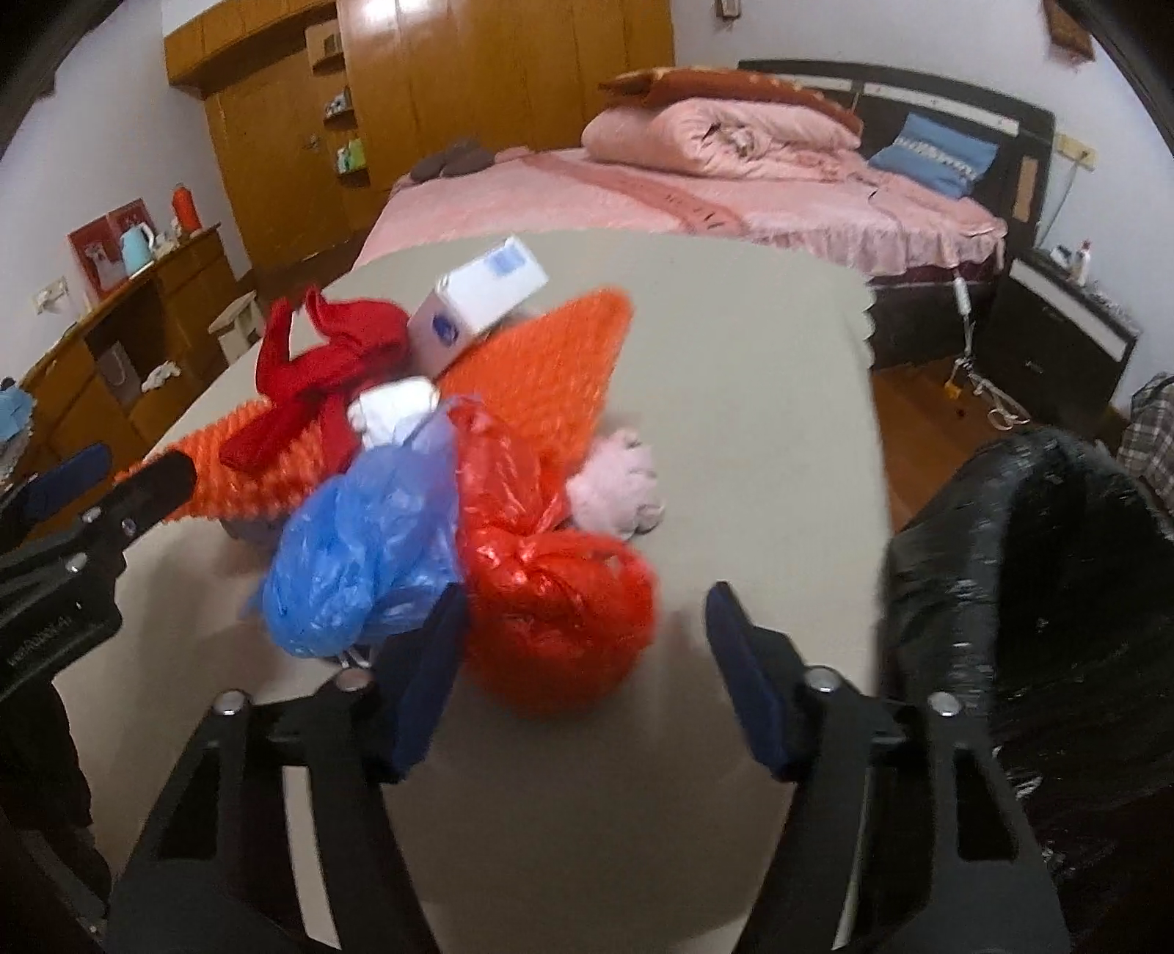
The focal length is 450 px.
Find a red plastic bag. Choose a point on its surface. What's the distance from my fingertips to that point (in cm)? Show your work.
Where the fingertips would meet: at (592, 604), depth ≈ 12.9 cm
Red plastic bag: at (564, 604), depth ≈ 10.5 cm
Forward = object depth − fingertip depth = 10.5 − 12.9 = -2.4 cm
Right of the fingertips ≈ -0.7 cm
Down from the fingertips ≈ -0.7 cm
Straight-line distance = √(forward² + right² + down²) = √((-2.4)² + (-0.7)² + (-0.7)²) = 2.6 cm
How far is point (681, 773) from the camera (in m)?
0.11
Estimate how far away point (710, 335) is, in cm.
27.2
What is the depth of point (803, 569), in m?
0.15
